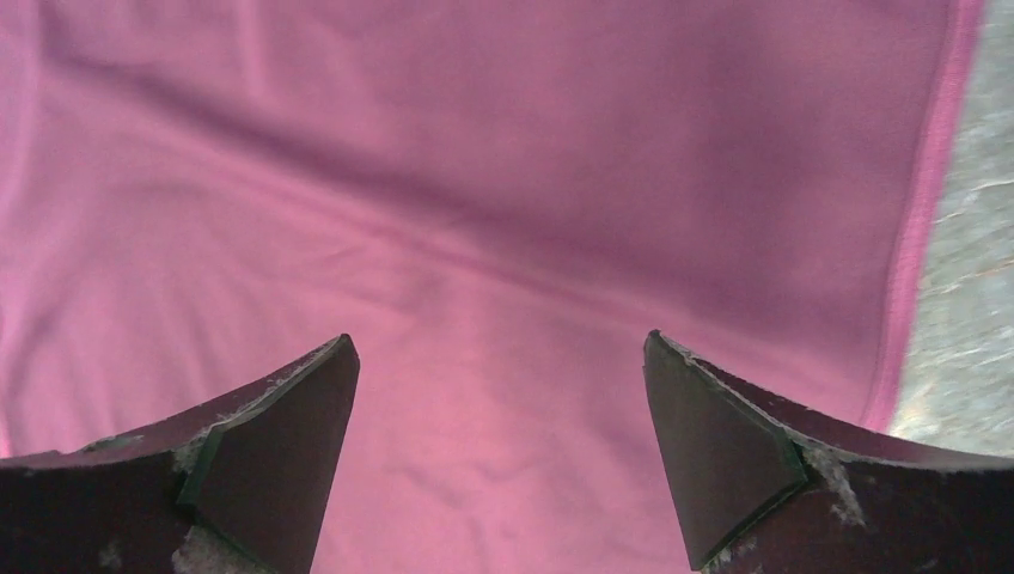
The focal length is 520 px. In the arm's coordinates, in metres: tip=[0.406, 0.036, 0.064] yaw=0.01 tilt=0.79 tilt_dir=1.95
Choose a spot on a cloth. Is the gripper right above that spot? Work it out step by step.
Cloth: at (490, 184)
Where the gripper would land: (549, 309)
Offset right in the picture ≈ -0.024 m
Offset up in the picture ≈ 0.048 m
Picture right, in the arm's axes = (cos(yaw), sin(yaw)) = (cos(0.01), sin(0.01)) = (1.000, 0.010)
Picture up, in the arm's axes = (-sin(yaw), cos(yaw)) = (-0.010, 1.000)
Move = offset right * picture right + offset up * picture up = -0.024 * (1.000, 0.010) + 0.048 * (-0.010, 1.000) = (-0.024, 0.048) m
Target = tip + move = (0.406, 0.036) + (-0.024, 0.048) = (0.382, 0.084) m
Length of the move = sqrt((-0.024)^2 + 0.048^2) = 0.054 m
Lined up (within 0.02 m)? 0.054 >= 0.02, so no
